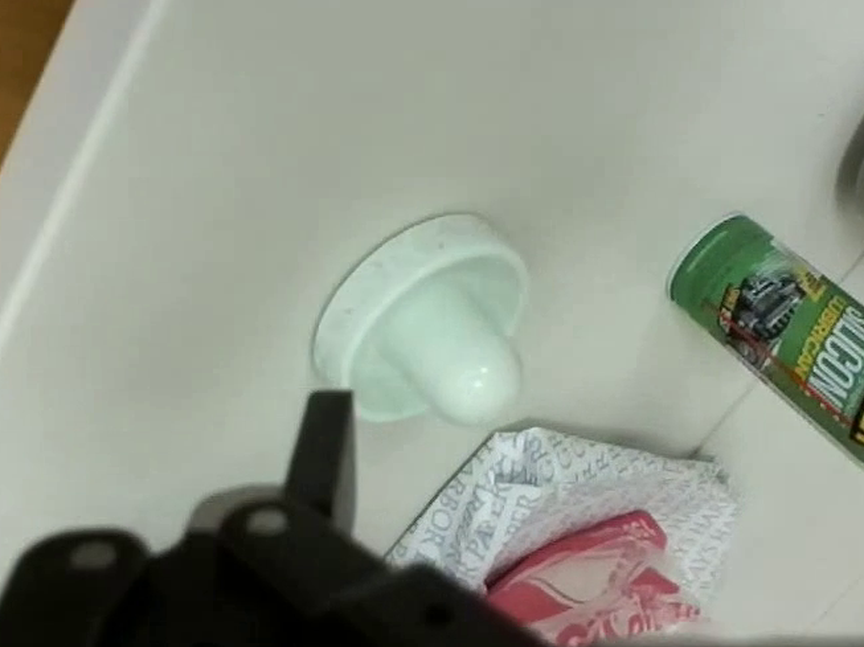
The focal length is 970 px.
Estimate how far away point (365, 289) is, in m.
0.384
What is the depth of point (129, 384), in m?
0.357
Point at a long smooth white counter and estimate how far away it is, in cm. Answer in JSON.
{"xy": [371, 77], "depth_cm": 32.8}
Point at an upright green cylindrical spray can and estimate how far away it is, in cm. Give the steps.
Pixel: (803, 334)
Edges: (781, 394), (857, 301)
Apparent span = sqrt((857 - 781)^2 + (394 - 301)^2) = 120 px
Actual span ≈ 6.4 cm
Depth = focal length * actual span / apparent span = 970 * 6.4 / 120 = 51.7 cm
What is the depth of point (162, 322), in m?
0.346
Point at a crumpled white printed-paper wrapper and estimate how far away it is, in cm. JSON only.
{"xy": [549, 474], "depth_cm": 57.4}
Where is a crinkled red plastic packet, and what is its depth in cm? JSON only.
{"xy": [596, 581], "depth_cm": 67.2}
